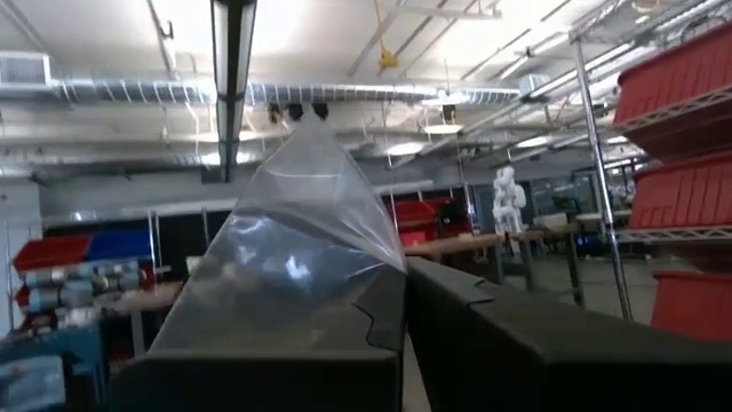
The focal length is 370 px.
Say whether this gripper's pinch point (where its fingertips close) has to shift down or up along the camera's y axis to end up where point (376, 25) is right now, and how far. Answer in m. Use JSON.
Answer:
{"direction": "up", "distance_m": 1.622}

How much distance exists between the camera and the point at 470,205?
5.00m

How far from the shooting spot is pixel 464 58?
3.99 metres

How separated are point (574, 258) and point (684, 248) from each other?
274.2 cm

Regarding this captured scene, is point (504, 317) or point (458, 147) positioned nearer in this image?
point (504, 317)

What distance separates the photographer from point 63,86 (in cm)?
299.4

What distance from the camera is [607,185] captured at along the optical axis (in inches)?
49.33

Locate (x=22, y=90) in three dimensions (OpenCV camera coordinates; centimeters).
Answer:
(-274.0, -93.1, 291.5)

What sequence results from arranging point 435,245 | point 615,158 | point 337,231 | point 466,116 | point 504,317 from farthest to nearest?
point 466,116 > point 615,158 > point 435,245 > point 337,231 > point 504,317

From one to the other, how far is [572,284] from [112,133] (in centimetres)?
501.6

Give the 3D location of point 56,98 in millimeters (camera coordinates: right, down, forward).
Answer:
(-2624, -923, 3094)

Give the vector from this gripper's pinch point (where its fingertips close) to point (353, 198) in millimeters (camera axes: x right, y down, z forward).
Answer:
(-15, -21, 4)

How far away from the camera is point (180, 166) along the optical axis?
4920 millimetres

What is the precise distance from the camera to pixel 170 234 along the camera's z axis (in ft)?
14.84

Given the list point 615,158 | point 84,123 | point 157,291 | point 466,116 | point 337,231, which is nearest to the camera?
point 337,231

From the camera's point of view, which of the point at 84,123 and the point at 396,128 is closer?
the point at 84,123

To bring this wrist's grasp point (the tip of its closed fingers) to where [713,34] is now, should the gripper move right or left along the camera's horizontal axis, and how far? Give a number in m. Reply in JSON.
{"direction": "right", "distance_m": 0.908}

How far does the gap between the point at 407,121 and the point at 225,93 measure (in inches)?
113.44

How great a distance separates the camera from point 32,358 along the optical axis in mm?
1811

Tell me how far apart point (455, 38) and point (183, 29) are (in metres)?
2.46

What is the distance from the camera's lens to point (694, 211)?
1.00 metres

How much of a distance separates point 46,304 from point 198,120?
2.63m

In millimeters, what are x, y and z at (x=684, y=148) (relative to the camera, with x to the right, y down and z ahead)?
(983, -186, 1136)

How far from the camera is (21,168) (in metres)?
4.03

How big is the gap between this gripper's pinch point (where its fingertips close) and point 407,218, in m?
4.79

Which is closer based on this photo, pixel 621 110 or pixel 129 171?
pixel 621 110

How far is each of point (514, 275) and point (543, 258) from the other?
149.7 centimetres
